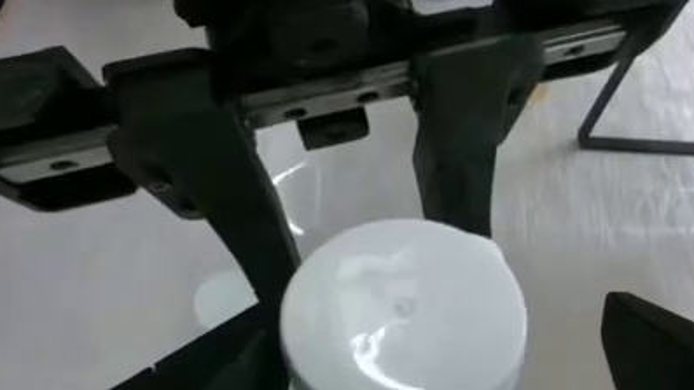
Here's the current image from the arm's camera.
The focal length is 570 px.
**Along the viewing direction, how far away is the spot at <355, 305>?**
I'd estimate 89 millimetres.

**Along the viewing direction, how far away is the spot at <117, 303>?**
I'd estimate 299 millimetres.

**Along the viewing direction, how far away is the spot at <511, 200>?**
I'd estimate 347 millimetres.

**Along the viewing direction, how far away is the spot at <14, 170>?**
I'd estimate 148 millimetres.

